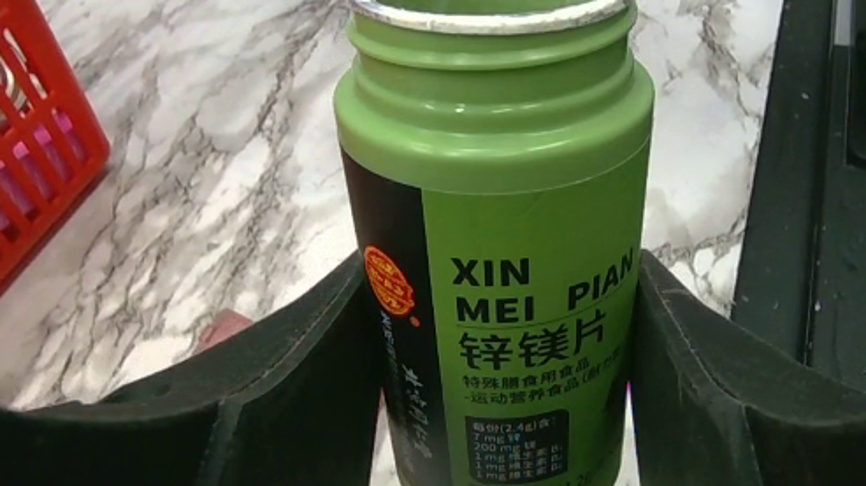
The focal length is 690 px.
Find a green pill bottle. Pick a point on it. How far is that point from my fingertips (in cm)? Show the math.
Where the fingertips would meet: at (509, 268), depth ≈ 14.9 cm
Green pill bottle: at (496, 95), depth ≈ 8.6 cm
Ahead = object depth - fingertip depth = 8.6 - 14.9 = -6.3 cm
Right of the fingertips ≈ 0.1 cm
Down from the fingertips ≈ -3.0 cm
Total distance = sqrt(ahead^2 + right^2 + down^2) = sqrt((-6.3)^2 + 0.1^2 + (-3.0)^2) = 7.0 cm
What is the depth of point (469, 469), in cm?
11.9
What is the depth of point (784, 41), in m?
0.464
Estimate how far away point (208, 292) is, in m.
0.356
